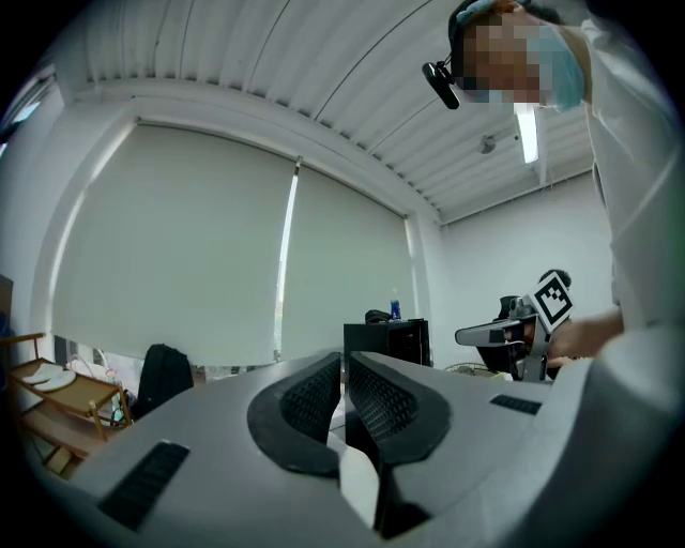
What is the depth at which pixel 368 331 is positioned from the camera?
34.33 inches

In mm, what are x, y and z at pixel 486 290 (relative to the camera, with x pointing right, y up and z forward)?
(2320, -285, 2095)

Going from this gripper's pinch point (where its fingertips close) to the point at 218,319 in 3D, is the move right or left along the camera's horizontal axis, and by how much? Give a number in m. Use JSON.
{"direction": "left", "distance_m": 0.762}

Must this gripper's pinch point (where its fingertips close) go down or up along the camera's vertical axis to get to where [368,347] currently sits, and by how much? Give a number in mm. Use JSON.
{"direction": "down", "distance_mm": 363}

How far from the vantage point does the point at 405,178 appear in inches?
78.92

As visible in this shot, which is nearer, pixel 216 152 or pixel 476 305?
pixel 216 152

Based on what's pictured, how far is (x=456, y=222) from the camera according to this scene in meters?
2.611

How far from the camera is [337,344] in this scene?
125.4 centimetres

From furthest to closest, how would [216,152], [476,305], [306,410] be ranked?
[476,305]
[216,152]
[306,410]

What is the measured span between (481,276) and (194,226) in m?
3.548

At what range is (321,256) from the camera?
134.3 centimetres

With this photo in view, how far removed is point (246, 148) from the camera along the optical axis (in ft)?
3.581

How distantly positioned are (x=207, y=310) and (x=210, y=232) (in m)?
0.503

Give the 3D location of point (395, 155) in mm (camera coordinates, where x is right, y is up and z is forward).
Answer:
(639, 1421, 1652)

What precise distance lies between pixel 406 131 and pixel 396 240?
4.308 ft

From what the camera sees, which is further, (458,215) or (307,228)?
(458,215)

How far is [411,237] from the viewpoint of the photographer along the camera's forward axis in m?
2.263

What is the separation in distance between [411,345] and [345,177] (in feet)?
5.700

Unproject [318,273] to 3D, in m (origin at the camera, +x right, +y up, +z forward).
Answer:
(-0.195, -0.004, 1.291)

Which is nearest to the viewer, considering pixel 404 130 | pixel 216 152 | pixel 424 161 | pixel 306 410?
pixel 306 410

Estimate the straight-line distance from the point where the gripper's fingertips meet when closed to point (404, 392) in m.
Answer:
0.056

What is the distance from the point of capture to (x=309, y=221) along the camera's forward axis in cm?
134.4

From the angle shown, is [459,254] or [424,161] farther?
[459,254]

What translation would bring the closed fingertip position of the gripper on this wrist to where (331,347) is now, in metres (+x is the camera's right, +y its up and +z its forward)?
(-0.098, -0.538, 1.104)

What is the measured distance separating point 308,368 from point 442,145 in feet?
7.710

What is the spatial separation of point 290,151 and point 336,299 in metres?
1.452

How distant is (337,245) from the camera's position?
1.466 metres
